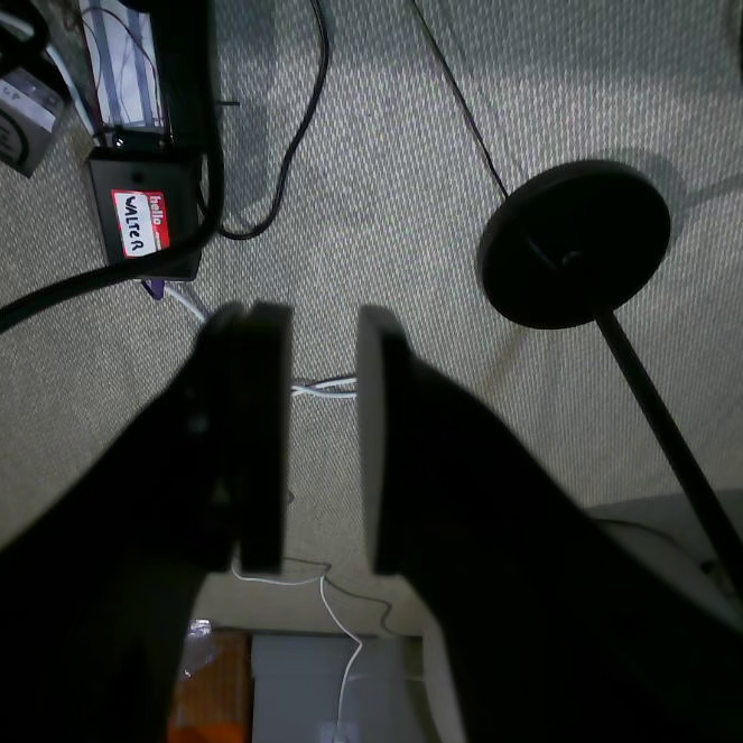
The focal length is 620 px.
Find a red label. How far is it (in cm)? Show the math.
Pixel: (141, 220)
Edges: (136, 190), (150, 254)
Apparent size = √((150 − 136)² + (254 − 190)²) = 66 px
Physical size ≈ 6.4 cm
Distance = focal length × physical size ÷ apparent size = 620 × 6.4 ÷ 66 = 60.1 cm
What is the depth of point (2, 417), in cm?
92.5
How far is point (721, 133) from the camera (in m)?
0.651
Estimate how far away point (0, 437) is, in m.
0.954
